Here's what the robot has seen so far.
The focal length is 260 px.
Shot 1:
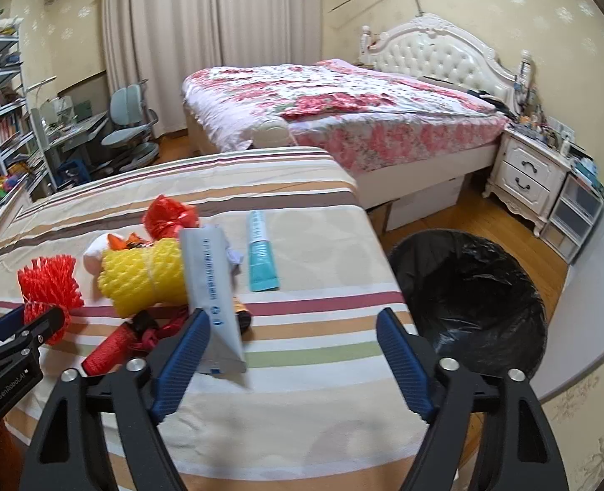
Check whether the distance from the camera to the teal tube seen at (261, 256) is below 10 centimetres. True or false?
false

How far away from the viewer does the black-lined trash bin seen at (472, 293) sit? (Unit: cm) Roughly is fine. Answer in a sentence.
Its depth is about 36 centimetres.

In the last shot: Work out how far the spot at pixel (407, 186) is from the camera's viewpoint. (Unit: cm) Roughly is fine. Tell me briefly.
101 centimetres or so.

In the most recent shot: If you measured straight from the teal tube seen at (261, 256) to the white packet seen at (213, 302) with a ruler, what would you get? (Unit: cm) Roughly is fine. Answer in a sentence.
The distance is about 8 centimetres.

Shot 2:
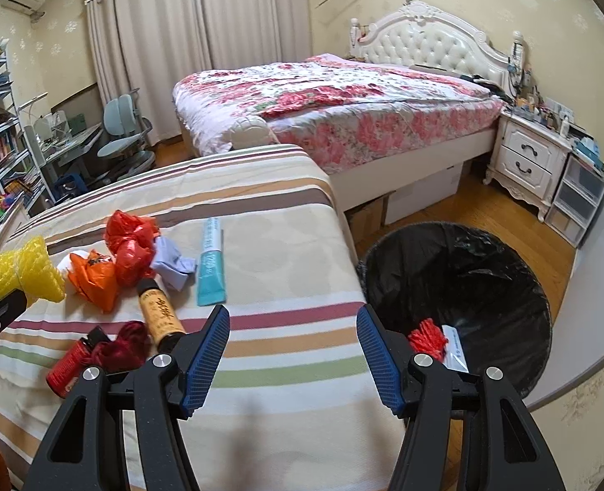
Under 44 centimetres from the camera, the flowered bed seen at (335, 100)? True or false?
false

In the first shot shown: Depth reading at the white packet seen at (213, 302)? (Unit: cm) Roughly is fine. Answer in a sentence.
The white packet seen at (213, 302) sits about 14 centimetres away.

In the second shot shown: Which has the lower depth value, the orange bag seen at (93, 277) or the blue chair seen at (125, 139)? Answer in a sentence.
It's the orange bag.

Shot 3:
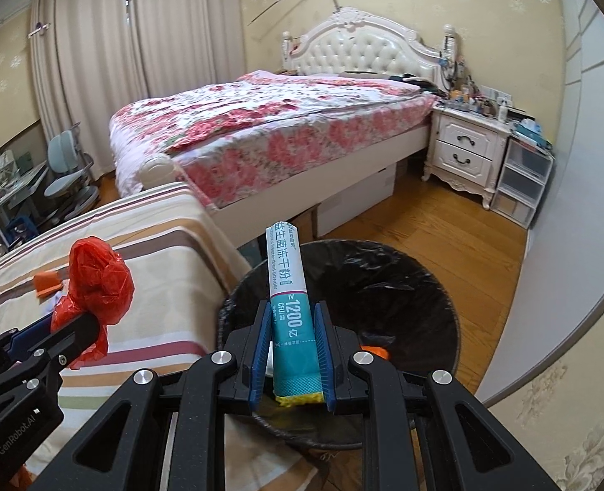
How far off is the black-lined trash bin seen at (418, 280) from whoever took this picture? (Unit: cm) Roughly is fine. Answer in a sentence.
I'd say 31 centimetres.

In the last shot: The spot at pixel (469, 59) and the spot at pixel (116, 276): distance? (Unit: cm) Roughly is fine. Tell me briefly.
roughly 220 centimetres

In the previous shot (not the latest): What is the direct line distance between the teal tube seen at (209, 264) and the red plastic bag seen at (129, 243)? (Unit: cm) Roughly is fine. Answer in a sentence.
My estimate is 8 centimetres.

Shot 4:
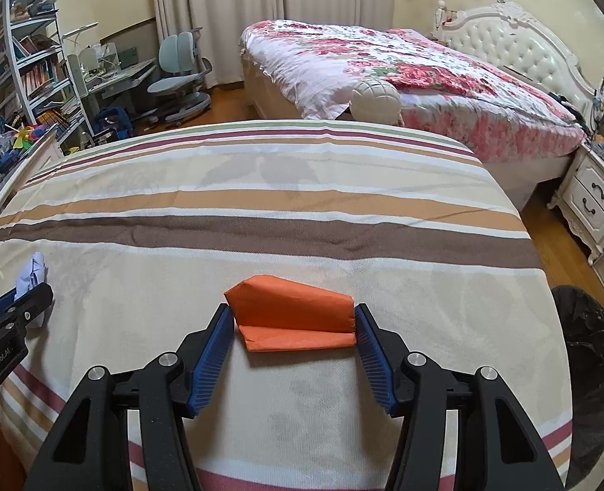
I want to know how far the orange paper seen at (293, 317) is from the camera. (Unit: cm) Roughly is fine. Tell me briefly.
Estimated at 11 centimetres.

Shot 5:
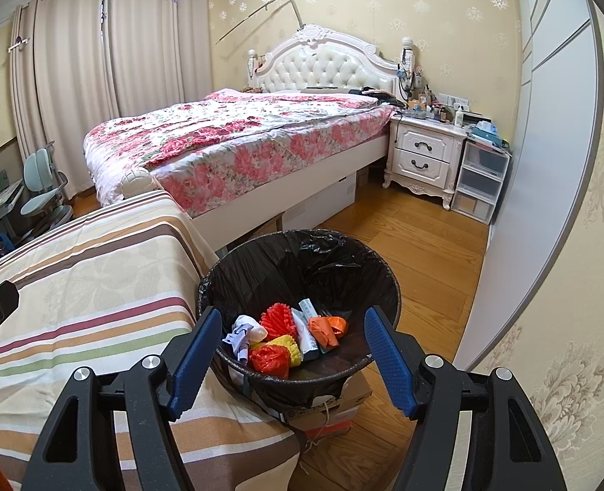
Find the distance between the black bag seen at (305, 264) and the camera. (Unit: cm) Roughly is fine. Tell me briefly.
About 44 centimetres from the camera.

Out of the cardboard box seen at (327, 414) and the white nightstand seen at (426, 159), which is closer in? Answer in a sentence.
The cardboard box sits closer.

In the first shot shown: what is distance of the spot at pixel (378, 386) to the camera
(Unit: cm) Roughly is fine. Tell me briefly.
About 15 centimetres from the camera.

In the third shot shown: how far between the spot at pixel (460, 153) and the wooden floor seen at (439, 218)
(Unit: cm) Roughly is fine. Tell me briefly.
Around 48 centimetres.

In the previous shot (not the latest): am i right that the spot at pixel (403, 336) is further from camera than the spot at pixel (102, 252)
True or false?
false

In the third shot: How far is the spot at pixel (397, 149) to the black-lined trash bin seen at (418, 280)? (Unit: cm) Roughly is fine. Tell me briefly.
Roughly 119 centimetres in a straight line.

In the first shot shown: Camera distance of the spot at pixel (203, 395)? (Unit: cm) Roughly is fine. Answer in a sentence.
The camera is 14 centimetres from the spot at pixel (203, 395).

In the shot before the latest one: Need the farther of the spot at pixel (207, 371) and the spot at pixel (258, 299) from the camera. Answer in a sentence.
That would be the spot at pixel (258, 299).

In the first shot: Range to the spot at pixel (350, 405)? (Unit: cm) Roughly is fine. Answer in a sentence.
It's 14 centimetres away.

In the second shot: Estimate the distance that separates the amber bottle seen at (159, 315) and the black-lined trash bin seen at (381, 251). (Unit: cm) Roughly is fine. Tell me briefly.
About 26 centimetres.

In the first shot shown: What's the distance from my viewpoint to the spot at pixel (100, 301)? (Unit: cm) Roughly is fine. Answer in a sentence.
The spot at pixel (100, 301) sits about 19 centimetres away.

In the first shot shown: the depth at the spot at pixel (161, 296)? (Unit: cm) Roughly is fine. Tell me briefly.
Roughly 16 centimetres.

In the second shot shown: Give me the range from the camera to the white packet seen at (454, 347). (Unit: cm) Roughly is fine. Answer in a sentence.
It's 30 centimetres away.

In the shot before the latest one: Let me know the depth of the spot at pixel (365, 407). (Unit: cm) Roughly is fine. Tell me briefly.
Around 10 centimetres.

